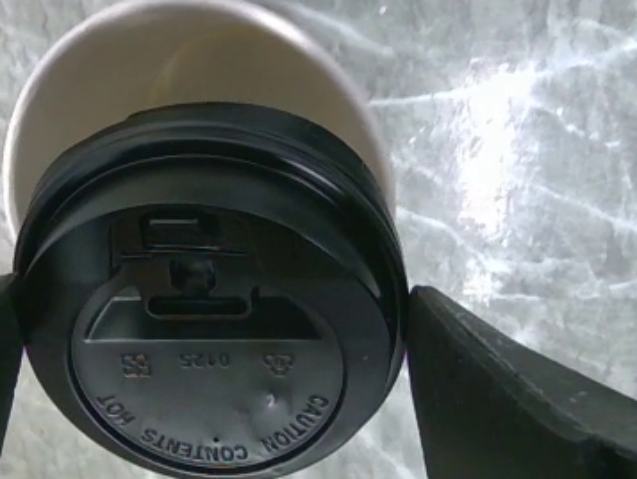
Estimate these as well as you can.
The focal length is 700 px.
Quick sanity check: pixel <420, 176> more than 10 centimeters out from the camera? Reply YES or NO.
YES.
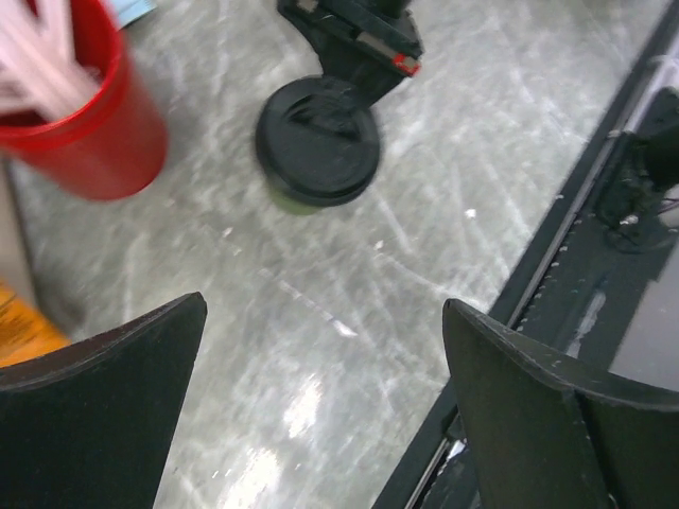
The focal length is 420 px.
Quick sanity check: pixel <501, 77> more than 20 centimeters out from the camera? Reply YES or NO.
YES.
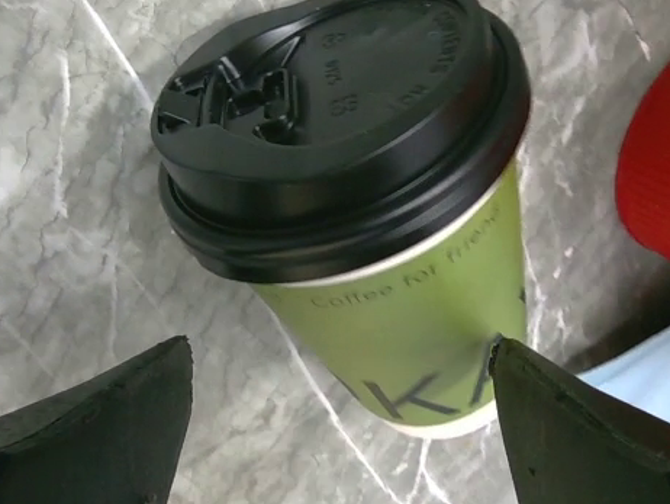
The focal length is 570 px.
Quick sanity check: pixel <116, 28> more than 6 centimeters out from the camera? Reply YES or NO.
YES.
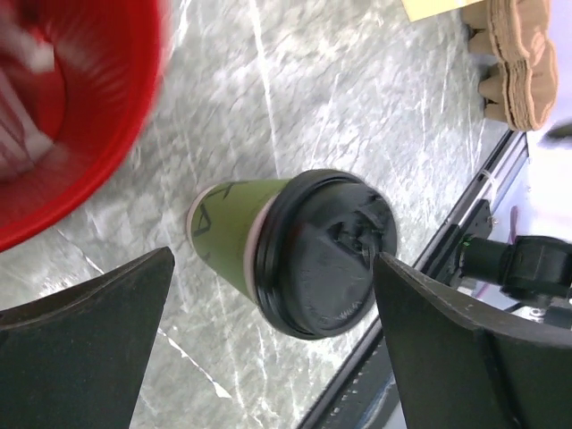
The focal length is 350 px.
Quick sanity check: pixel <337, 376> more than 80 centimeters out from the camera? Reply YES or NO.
NO.
